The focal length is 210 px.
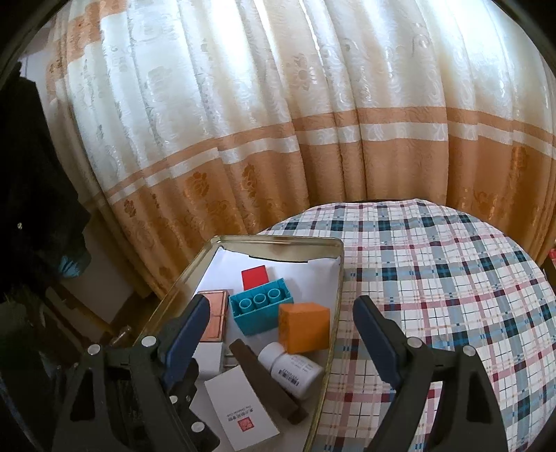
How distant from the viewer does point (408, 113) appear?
0.298 m

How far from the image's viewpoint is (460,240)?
246mm

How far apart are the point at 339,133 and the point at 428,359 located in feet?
1.370

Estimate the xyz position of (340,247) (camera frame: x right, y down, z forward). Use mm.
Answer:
(75, 10, 262)

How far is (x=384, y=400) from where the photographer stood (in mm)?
136

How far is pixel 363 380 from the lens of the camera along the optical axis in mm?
160

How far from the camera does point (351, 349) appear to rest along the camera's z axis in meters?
0.191

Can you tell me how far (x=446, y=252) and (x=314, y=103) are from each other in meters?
0.357

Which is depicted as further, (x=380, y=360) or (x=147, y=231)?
(x=147, y=231)

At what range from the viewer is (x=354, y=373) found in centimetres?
16.9

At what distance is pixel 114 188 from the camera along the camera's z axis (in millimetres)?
651

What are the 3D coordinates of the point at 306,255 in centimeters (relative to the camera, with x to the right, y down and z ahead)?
(3.6, 2.2, 29.4)

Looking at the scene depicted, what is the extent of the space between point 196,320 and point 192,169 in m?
0.549

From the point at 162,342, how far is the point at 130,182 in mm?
828

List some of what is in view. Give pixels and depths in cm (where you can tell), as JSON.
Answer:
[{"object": "dark brown bar", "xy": [264, 379], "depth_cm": 15.4}, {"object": "plaid cloth", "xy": [434, 278], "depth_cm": 22.2}, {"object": "orange cube", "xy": [304, 327], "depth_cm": 16.7}, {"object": "tray", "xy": [334, 313]}, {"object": "small white labelled bottle", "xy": [292, 370], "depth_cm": 14.9}]

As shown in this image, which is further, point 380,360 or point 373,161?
point 373,161

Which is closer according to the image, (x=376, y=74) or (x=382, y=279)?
(x=382, y=279)

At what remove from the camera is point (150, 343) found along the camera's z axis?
0.067 meters
